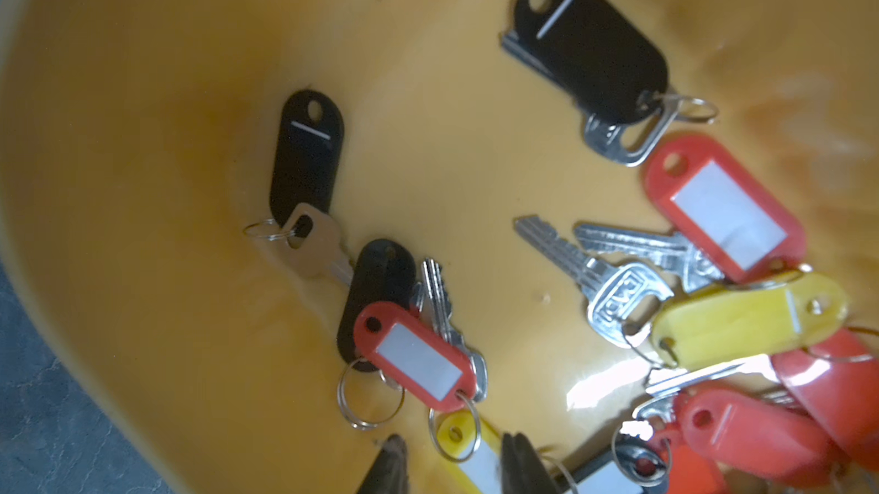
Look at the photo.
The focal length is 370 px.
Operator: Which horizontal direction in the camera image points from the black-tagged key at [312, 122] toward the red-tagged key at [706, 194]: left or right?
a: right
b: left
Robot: a: right
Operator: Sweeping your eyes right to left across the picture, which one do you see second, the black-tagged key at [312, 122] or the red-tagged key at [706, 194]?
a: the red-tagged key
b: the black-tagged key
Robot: b: the black-tagged key
